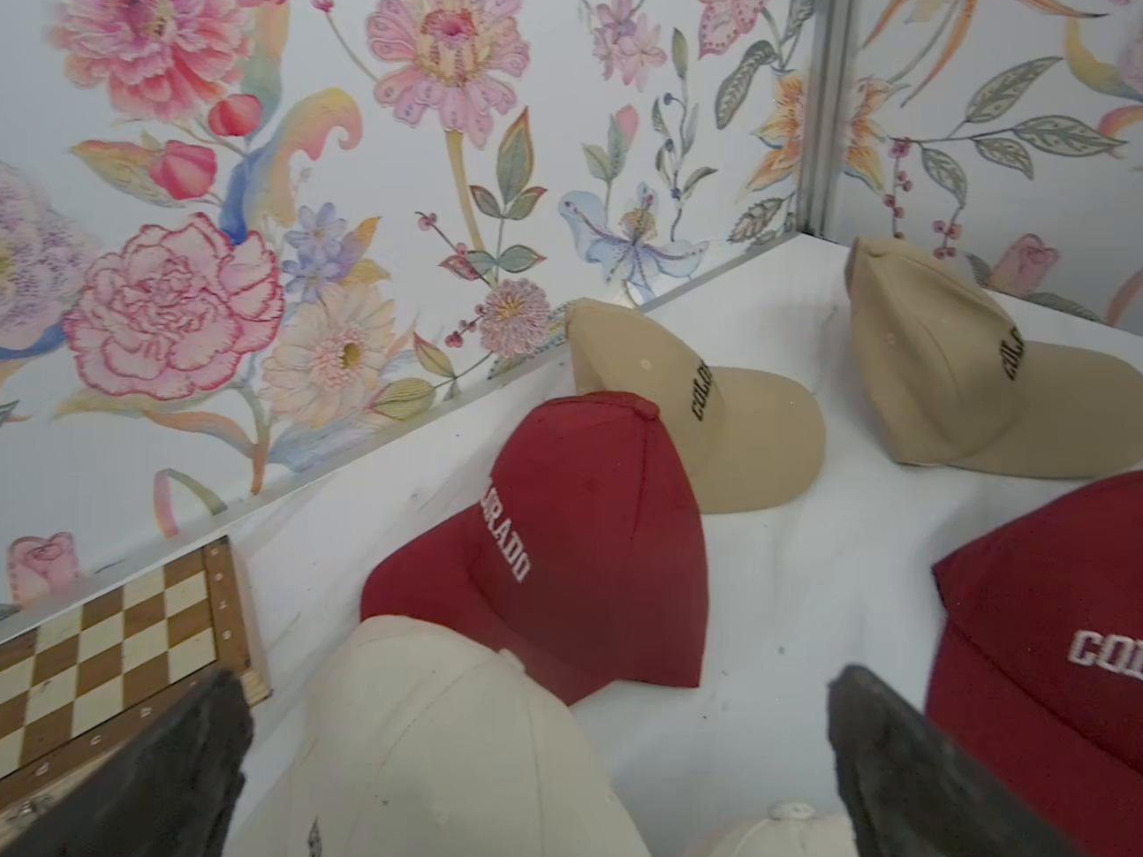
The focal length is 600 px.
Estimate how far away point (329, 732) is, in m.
0.257
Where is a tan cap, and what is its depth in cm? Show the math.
Position in the image: (987, 399)
Endpoints: (938, 464), (1014, 325)
Apparent span = √((1014 − 938)² + (464 − 325)²) = 158 px
Actual span ≈ 12.5 cm
Depth = focal length × actual span ÷ apparent span = 600 × 12.5 ÷ 158 = 47.5 cm
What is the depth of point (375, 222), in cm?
52.2
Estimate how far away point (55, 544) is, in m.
0.466
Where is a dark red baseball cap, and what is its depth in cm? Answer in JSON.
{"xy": [563, 572], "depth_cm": 32.9}
